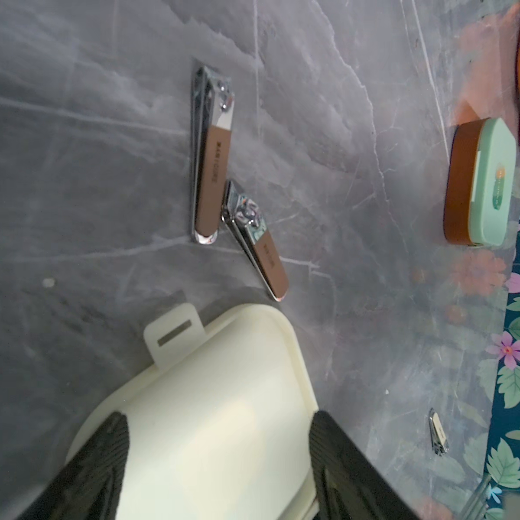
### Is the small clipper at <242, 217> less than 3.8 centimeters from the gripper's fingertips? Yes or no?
No

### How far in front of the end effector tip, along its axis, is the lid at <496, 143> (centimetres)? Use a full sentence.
Only counting the approach direction, the lid at <496, 143> is forward of the fingertip plane by 22.2 centimeters.

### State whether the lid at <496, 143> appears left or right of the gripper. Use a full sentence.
The lateral correction needed for the lid at <496, 143> is to the right.

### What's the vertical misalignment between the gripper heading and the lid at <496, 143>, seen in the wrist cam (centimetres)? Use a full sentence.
The TCP, moving up or down in the tool frame to center on the lid at <496, 143>, needs to go 5.9 centimeters up.

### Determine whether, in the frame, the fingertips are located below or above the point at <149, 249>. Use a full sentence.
In the frame, the fingertips are below the point at <149, 249>.

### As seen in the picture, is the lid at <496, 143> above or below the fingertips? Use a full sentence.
The lid at <496, 143> appears above the fingertips in the picture.

